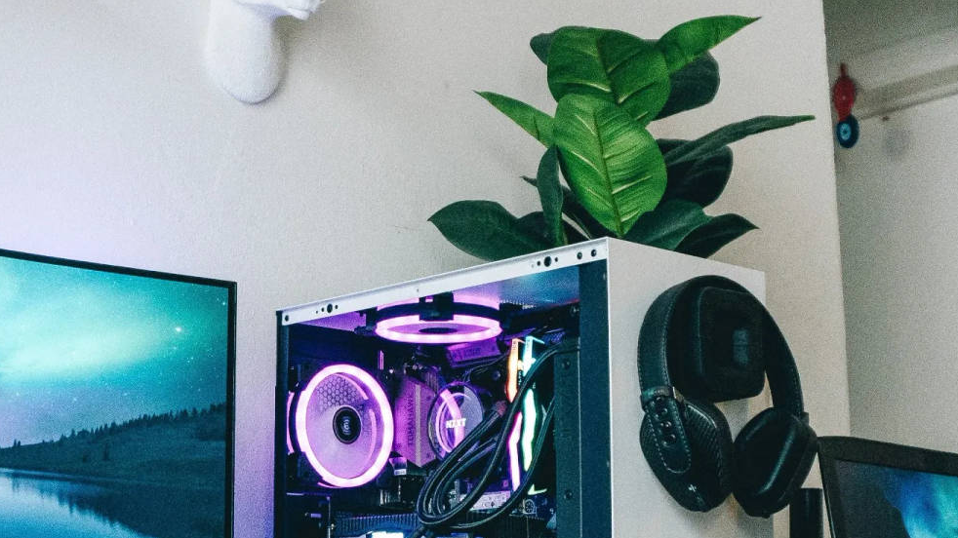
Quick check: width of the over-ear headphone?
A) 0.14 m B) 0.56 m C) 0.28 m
A) 0.14 m
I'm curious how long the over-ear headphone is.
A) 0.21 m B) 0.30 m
A) 0.21 m
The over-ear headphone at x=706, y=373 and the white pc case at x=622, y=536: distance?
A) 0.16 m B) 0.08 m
A) 0.16 m
